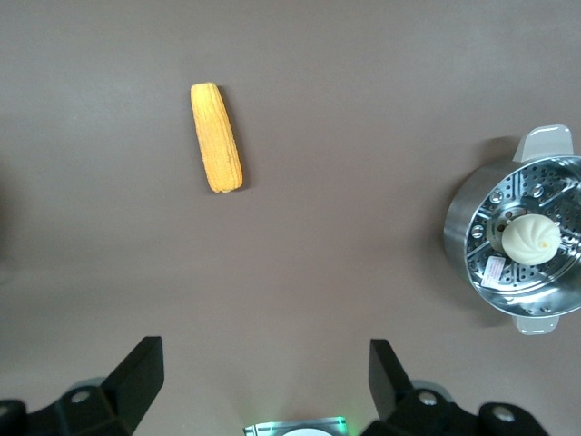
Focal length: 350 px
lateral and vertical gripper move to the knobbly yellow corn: 0.089 metres left and 0.118 metres up
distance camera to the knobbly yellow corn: 0.494 metres
